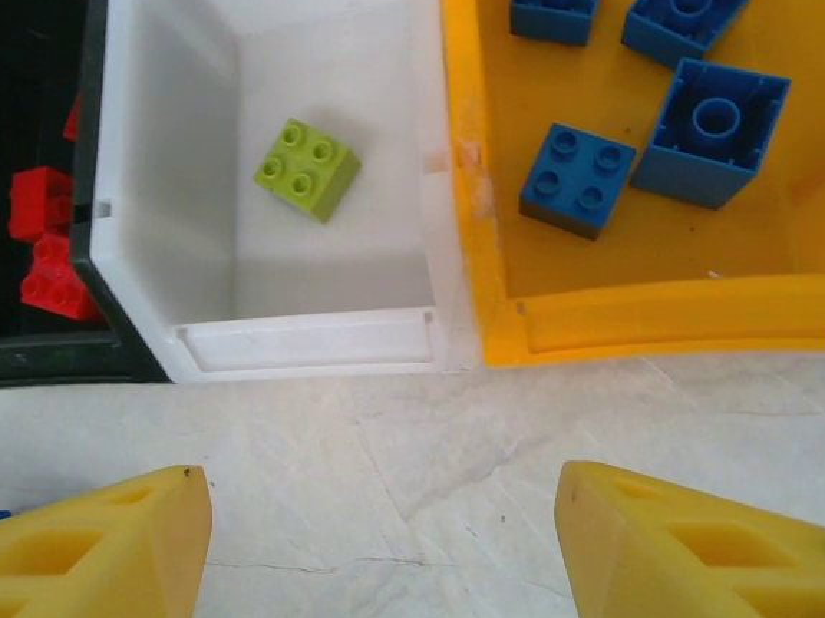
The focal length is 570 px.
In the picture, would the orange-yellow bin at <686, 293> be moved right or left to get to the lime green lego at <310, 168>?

left

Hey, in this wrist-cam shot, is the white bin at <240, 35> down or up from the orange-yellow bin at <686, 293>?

up

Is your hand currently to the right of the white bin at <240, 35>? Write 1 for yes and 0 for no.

1

